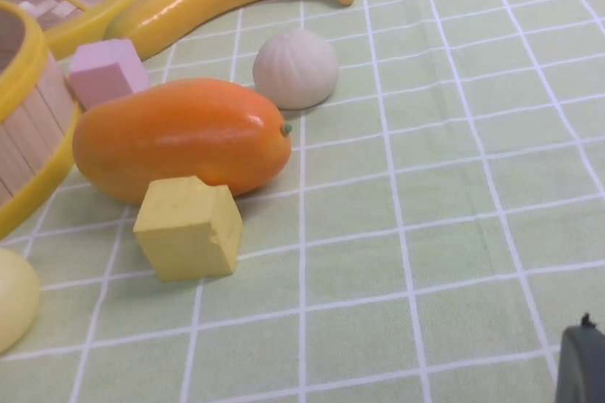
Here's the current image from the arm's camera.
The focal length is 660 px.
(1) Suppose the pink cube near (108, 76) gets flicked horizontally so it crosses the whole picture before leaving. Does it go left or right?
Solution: right
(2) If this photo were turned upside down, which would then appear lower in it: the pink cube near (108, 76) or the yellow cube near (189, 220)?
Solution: the pink cube
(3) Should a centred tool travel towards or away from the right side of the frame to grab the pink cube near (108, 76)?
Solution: away from
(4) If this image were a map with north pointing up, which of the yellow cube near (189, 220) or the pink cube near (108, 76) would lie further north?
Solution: the pink cube
